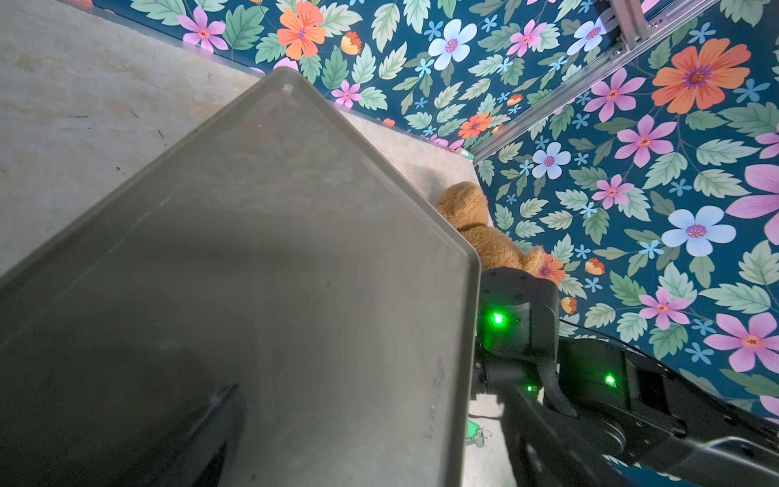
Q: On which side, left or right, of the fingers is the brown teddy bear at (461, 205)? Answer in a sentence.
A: Aligning the TCP with the brown teddy bear at (461, 205) requires a shift to the right.
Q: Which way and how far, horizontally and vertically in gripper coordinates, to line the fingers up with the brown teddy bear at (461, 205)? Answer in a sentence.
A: In the tool frame, pointing the fingers straight at the brown teddy bear at (461, 205) calls for a shift of 15.5 cm to the right and 7.7 cm down.
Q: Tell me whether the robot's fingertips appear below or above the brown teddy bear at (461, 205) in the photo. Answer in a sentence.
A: In the photo, the robot's fingertips are below the brown teddy bear at (461, 205).
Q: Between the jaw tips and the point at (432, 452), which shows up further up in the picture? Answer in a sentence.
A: The jaw tips are further up in the picture.
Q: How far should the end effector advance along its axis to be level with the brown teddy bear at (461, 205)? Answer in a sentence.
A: In the pointing direction, the distance still to close between the jaws and the brown teddy bear at (461, 205) is 41.5 cm.
